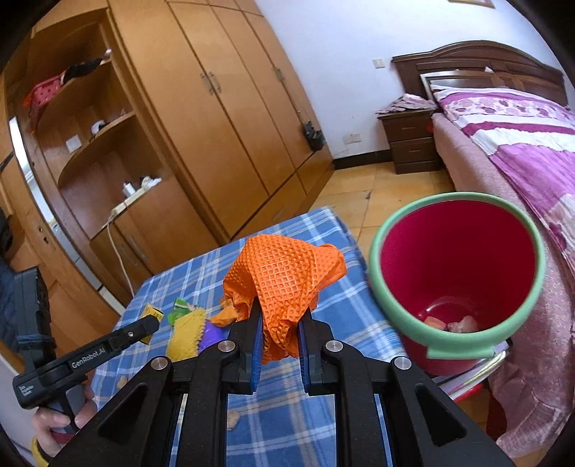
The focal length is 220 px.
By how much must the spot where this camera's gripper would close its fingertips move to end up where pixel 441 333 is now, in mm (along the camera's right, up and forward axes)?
(148, -45, 28)

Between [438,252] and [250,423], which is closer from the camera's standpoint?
[250,423]

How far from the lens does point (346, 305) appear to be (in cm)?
25.6

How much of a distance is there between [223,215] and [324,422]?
0.98 metres

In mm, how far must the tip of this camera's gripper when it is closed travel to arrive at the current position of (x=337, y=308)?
149

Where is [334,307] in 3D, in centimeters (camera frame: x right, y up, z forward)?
(6.4, -7.5, 26.2)

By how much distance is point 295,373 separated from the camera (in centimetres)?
21.0

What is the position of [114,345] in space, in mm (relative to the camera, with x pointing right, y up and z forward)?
(-129, -76, 122)

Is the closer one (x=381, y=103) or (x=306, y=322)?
(x=306, y=322)

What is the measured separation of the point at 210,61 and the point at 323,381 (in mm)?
1421

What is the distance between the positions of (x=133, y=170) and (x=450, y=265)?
1.40m

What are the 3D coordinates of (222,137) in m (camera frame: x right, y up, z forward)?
(-0.304, 0.551, 1.000)

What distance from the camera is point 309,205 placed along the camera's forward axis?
1.74m

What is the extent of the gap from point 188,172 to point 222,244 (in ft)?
1.28

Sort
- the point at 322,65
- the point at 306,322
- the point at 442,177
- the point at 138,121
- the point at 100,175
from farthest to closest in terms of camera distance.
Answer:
the point at 322,65, the point at 442,177, the point at 100,175, the point at 138,121, the point at 306,322

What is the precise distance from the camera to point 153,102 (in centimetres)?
67.6

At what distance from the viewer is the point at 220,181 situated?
100.3cm

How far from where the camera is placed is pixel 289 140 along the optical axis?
58.96 inches

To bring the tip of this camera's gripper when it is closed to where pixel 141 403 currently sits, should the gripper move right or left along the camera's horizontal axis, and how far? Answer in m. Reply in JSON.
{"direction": "left", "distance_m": 0.047}

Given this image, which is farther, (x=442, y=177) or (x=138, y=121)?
(x=442, y=177)

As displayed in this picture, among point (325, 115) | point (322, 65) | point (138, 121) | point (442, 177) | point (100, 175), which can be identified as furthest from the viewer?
point (325, 115)

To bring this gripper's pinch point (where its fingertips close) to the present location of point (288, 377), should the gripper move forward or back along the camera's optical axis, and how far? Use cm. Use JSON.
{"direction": "forward", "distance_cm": 8.1}

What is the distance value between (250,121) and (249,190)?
0.44 m

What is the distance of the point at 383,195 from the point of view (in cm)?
147.5

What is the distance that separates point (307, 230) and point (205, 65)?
3.758 ft

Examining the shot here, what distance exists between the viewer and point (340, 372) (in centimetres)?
6.2

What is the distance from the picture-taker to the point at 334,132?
6.417 ft
